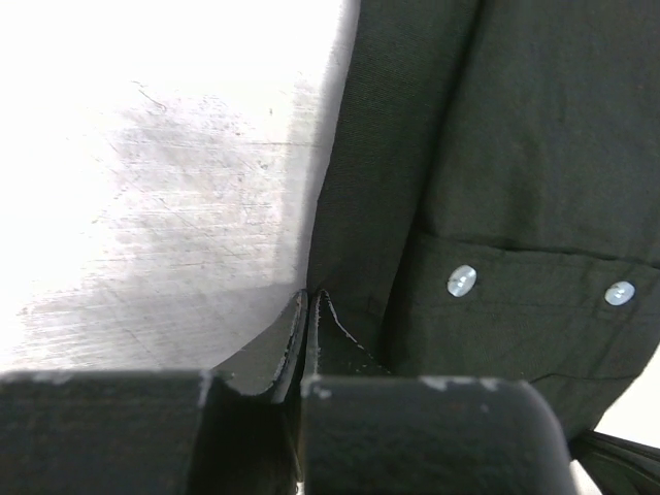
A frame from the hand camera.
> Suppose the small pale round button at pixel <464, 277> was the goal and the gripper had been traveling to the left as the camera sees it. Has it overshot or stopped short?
Overshot.
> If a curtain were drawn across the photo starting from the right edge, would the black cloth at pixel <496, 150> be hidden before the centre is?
Yes.
